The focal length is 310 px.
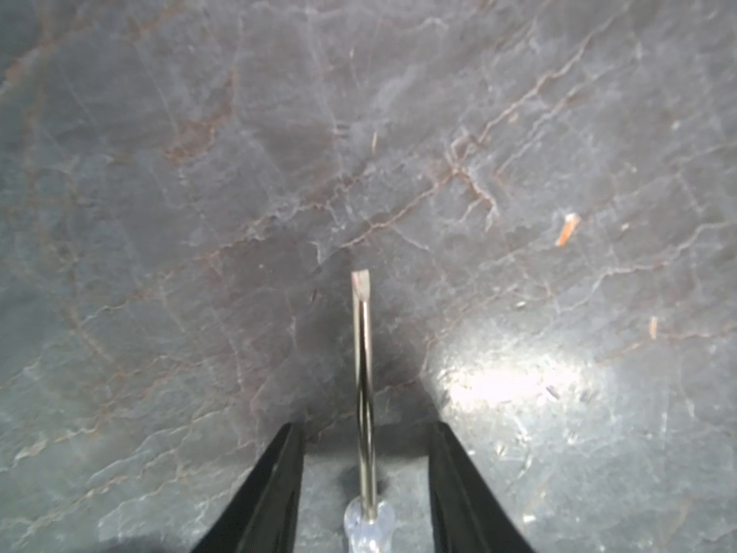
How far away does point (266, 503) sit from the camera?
0.07 meters

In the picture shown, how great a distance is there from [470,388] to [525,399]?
17mm

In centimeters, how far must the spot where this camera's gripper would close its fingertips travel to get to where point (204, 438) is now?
4.9

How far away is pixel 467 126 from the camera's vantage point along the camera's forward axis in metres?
0.08

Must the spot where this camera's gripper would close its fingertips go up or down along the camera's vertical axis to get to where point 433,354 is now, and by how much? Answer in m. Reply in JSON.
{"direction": "up", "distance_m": 0.027}

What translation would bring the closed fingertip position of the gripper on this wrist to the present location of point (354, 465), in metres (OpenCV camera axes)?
(-0.002, 0.009, 0.006)

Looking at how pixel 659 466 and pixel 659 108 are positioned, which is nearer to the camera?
pixel 659 108

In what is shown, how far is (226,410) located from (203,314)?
0.097 ft

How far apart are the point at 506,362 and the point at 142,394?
111 millimetres

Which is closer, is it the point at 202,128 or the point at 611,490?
the point at 202,128

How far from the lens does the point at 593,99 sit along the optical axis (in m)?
0.08

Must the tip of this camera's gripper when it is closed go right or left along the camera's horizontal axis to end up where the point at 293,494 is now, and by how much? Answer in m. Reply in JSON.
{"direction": "left", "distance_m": 0.019}

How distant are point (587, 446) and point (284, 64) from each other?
0.451 feet

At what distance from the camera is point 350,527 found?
99mm

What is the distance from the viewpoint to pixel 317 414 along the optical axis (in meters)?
0.10

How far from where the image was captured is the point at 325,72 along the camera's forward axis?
7.6 centimetres

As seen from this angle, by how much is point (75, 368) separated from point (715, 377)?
7.64 inches

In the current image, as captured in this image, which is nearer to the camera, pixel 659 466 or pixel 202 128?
pixel 202 128

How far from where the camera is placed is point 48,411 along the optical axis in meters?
0.09

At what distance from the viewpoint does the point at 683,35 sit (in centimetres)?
7.6

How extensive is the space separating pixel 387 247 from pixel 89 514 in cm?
13.0

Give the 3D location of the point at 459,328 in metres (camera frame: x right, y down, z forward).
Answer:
(0.027, 0.014, 0.092)

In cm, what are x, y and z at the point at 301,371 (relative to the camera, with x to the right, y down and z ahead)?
(-2.0, 2.7, 9.3)

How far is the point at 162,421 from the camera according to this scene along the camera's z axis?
9.6cm

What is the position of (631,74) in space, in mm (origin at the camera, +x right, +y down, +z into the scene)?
(66, -48, 78)
